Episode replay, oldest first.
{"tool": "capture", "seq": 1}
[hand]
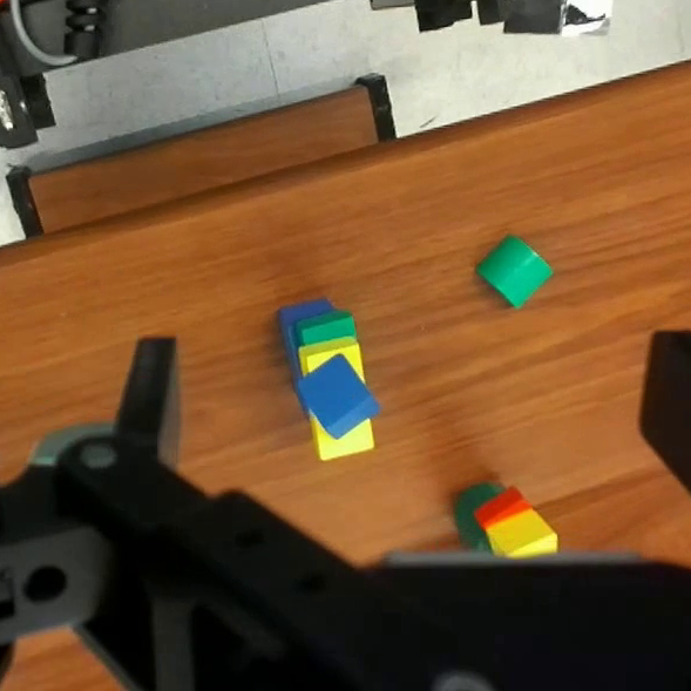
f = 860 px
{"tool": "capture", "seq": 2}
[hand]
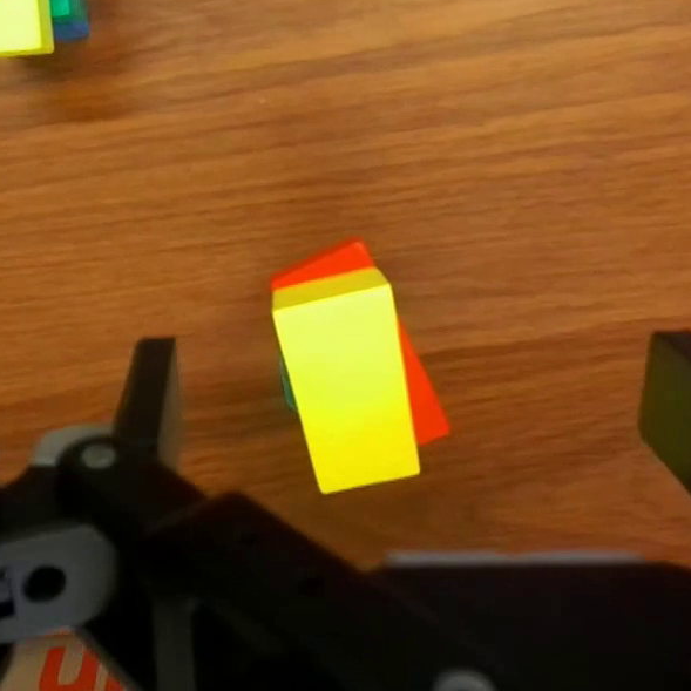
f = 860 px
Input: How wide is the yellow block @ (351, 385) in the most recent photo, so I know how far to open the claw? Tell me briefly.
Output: Around 3.1 centimetres across.
